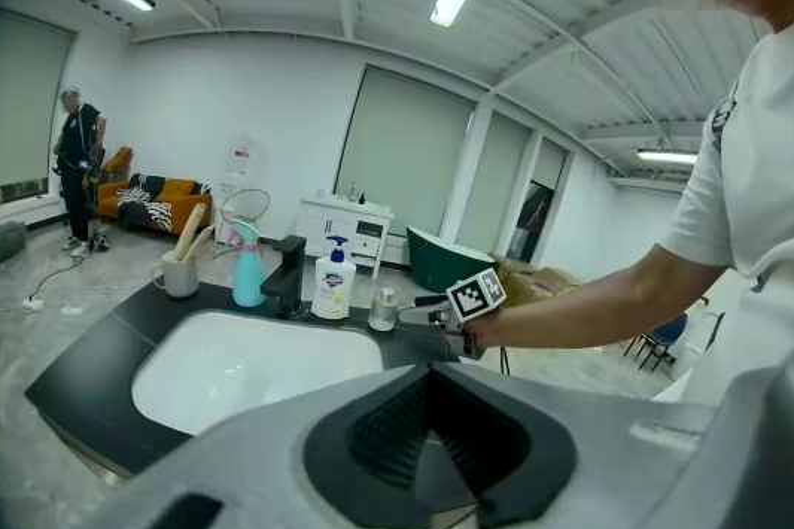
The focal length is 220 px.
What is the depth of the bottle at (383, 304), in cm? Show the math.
True size ≈ 10.7 cm
Endpoints: (381, 331), (385, 288)
Size in the image = √((385 − 381)² + (331 − 288)²) = 43 px
Distance = focal length × true size / size in the image = 220 × 10.7 / 43 = 54.7 cm
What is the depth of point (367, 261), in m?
2.565
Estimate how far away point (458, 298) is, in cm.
38.8
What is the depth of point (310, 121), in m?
2.378
